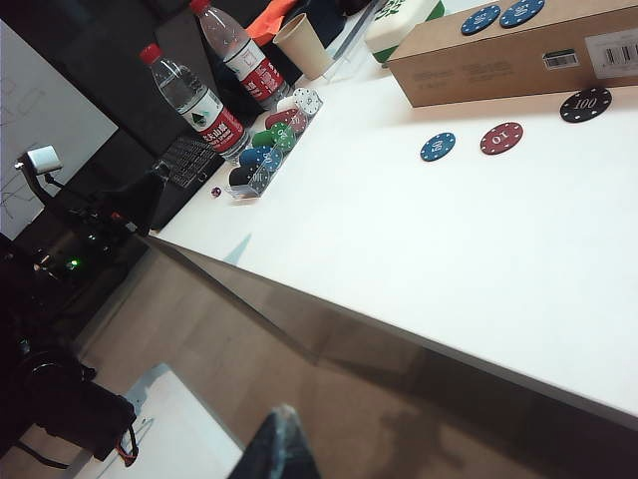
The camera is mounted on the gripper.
Measure the sideways offset of the rectangular box at (579, 44) from the jaws. Reply in plain English.
Answer:
About 20.4 cm right, I think.
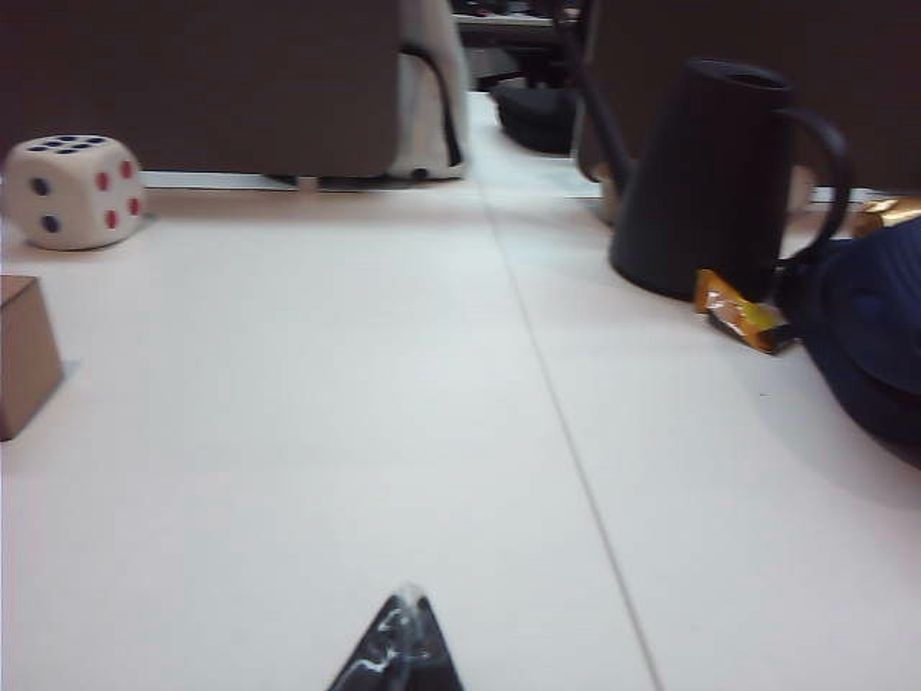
Measure the sideways offset of the rectangular box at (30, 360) from the jaws. Reply in plain English.
Answer:
About 23.7 cm left, I think.
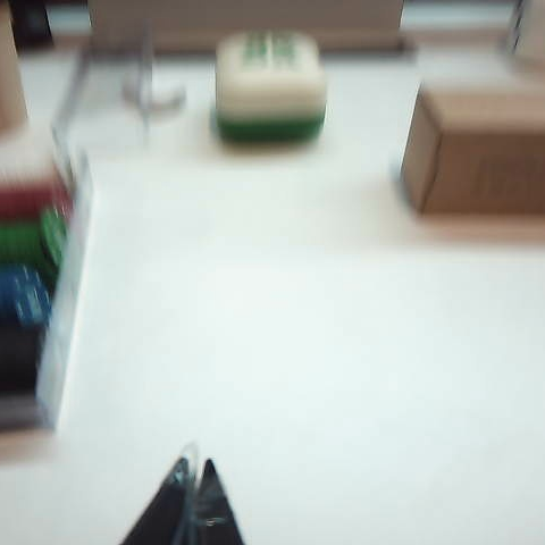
Measure the sideways offset of the box at (489, 152) from the jaws. Reply in plain English.
Answer:
About 15.2 cm right, I think.
